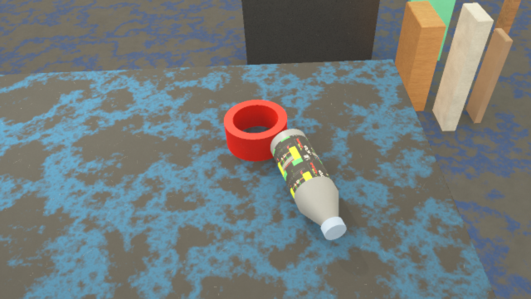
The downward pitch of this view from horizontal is 43 degrees.
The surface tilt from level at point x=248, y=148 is 90 degrees.
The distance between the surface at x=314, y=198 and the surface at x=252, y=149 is 155 millimeters.
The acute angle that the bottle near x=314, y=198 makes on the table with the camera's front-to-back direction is 15 degrees.
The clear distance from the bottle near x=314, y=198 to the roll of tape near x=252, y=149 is 7 millimeters.
